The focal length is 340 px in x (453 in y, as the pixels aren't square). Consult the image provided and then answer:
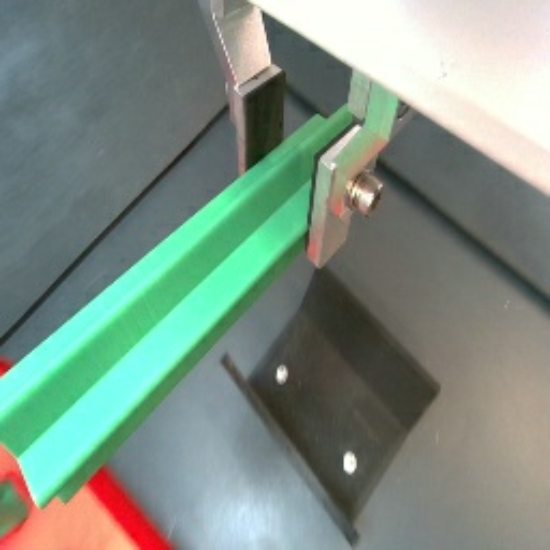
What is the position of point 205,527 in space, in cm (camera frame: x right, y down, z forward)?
(-5.1, 15.2, 27.1)

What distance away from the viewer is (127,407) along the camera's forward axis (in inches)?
4.24

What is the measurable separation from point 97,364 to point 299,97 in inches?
14.29

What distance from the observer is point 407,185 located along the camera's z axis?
1.137ft

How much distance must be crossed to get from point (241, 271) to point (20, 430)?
0.08 meters

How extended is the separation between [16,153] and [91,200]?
0.238 ft

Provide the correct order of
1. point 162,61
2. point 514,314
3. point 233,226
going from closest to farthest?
point 233,226
point 514,314
point 162,61

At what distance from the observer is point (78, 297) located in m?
0.36

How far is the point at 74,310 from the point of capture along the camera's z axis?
1.160ft

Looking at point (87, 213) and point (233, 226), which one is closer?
point (233, 226)

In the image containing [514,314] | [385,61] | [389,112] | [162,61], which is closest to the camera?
[385,61]

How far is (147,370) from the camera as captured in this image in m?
0.11

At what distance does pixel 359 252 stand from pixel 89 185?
0.952 feet

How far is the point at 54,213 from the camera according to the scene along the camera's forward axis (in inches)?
13.81

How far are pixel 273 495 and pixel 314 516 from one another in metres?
0.03

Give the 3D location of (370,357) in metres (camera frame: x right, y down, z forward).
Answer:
(0.084, 0.049, 0.276)

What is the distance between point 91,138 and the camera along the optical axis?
1.163ft

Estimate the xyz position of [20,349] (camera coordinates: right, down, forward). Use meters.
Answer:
(-0.258, 0.056, 0.347)

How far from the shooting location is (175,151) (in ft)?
1.29

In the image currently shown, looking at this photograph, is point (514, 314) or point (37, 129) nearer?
point (514, 314)

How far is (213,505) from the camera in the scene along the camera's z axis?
27.5 centimetres

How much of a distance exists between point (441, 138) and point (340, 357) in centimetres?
18.3

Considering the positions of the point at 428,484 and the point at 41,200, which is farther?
the point at 41,200
